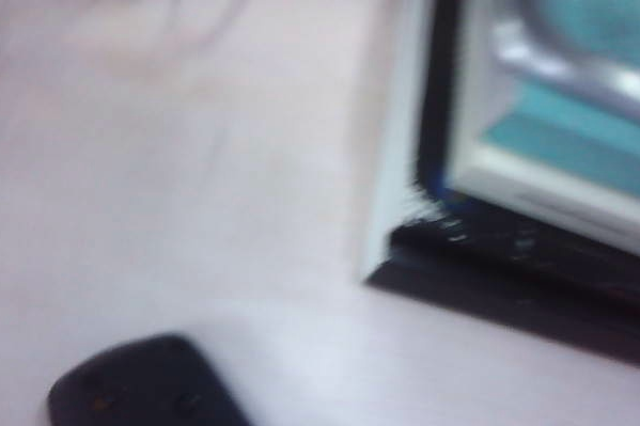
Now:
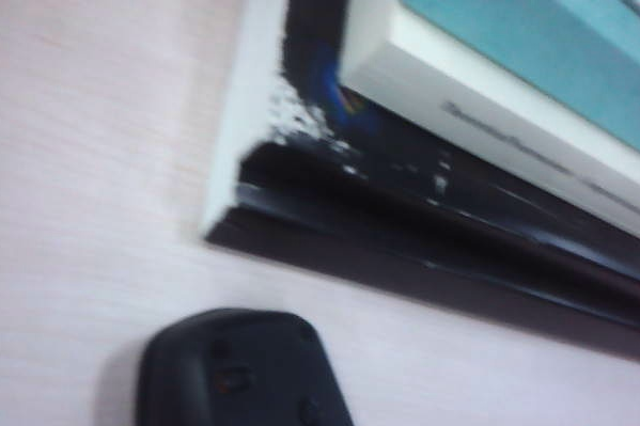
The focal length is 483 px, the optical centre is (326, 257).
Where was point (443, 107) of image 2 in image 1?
[518, 196]
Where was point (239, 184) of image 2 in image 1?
[385, 249]
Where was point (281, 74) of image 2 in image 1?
[408, 186]
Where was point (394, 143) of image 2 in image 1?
[485, 221]
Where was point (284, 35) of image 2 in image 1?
[409, 163]
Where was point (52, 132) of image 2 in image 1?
[281, 222]
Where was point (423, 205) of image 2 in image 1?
[510, 260]
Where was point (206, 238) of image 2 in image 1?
[365, 282]
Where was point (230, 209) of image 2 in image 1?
[379, 264]
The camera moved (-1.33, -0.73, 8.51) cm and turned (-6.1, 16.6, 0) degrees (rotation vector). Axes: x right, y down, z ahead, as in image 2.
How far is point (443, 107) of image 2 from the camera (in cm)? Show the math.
Same point in image 1: (518, 196)
Lens distortion: small
Without the rotation = (518, 196) rotated by (6.1, -16.6, 0) degrees = (371, 149)
Disparity in x = 371 − 443 = -72 px
Pixels from centre = 371 − 326 = 45 px
Depth = (focal length × move right − pixels from centre × move ahead) ÷ disparity = (483 × (-1.33) − 45 × 8.51) ÷ (-72) = (-642.39 − 382.95) ÷ (-72) = -1025.34 ÷ (-72) = 14.2 cm
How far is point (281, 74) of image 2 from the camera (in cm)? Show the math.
Same point in image 1: (408, 186)
Lens distortion: small
Without the rotation = (408, 186) rotated by (6.1, -16.6, 0) degrees = (267, 133)
Disparity in y = 133 − 74 = 59 px
Pixels from centre = 133 − 257 = -124 px
Depth = (focal length × move down − pixels from centre × move ahead) ÷ disparity = (483 × (-0.73) − (-124) × 8.51) ÷ 59 = (-352.59 − (-1055.24)) ÷ 59 = 702.65 ÷ 59 = 11.9 cm
